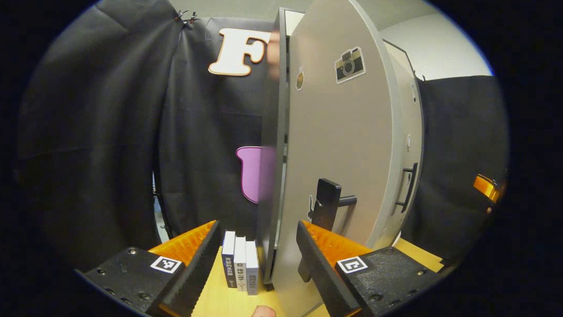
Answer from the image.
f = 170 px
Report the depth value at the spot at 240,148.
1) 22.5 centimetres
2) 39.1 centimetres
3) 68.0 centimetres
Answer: 3) 68.0 centimetres
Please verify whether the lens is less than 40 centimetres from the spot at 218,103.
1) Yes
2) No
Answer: 2) No
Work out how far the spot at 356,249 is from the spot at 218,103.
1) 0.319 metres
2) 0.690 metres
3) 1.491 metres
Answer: 2) 0.690 metres
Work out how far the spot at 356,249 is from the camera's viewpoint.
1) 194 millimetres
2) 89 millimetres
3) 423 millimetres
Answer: 2) 89 millimetres
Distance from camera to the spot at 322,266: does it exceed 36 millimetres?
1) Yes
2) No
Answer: 1) Yes
